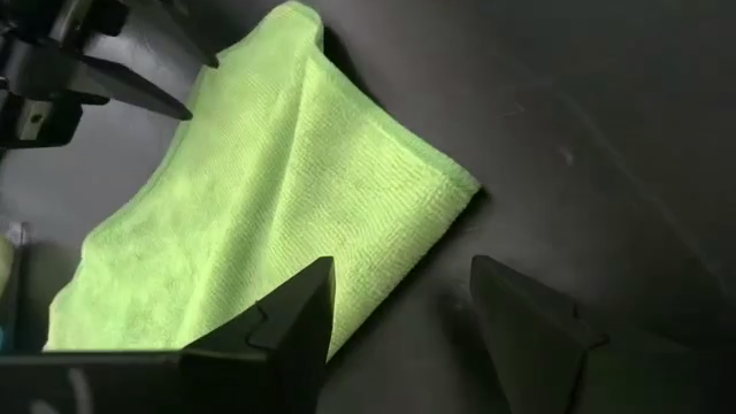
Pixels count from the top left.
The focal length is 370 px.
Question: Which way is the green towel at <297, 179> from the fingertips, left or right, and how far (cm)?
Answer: 4.6 centimeters to the left, more or less.

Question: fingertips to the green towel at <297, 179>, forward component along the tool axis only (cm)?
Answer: Approximately 7.5 centimeters.

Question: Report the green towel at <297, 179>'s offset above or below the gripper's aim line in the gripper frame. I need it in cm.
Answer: 0.8 centimeters up relative to the gripper axis.

